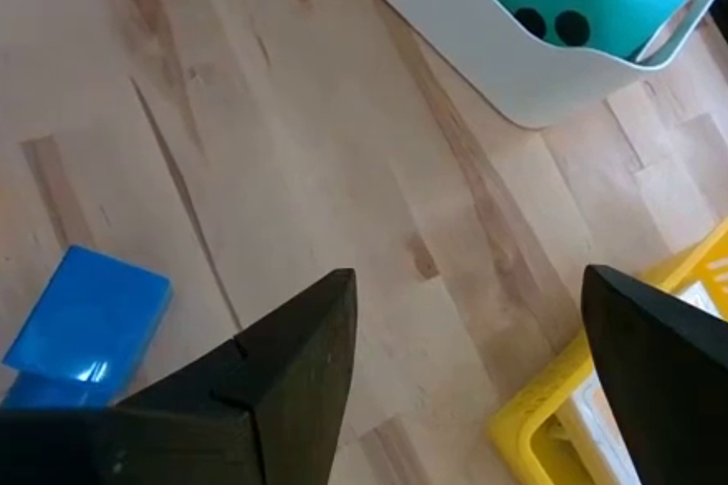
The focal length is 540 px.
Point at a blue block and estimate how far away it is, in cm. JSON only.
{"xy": [86, 325], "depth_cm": 16.2}
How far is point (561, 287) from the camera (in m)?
0.266
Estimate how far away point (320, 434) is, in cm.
8.0
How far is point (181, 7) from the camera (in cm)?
23.5
